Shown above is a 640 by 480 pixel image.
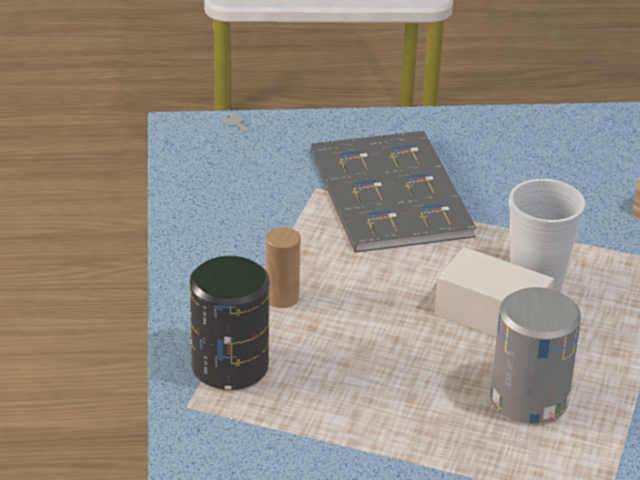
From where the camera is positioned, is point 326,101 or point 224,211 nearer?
point 224,211

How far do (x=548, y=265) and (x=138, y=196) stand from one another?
173.4 cm

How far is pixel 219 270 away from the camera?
1.608m

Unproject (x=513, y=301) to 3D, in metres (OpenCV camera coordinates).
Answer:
(0.176, 0.056, 1.582)

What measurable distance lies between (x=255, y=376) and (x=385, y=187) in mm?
347

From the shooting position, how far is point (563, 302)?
5.191 feet

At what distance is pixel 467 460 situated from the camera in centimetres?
157.0

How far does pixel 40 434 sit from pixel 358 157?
1078 mm

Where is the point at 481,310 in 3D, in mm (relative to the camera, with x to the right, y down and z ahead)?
(159, 69, 1704)

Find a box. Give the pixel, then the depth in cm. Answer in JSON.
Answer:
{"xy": [481, 289], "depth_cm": 169.7}

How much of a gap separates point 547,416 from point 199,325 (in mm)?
332

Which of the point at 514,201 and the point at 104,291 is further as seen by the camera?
the point at 104,291

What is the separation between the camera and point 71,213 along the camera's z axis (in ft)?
10.853

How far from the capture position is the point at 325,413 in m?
1.617

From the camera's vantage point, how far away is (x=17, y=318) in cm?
304.8

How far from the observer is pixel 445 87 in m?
3.716

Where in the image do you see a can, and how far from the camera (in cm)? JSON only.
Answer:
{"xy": [229, 322], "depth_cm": 158.5}

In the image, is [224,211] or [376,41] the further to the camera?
[376,41]

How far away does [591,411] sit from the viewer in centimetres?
162.8
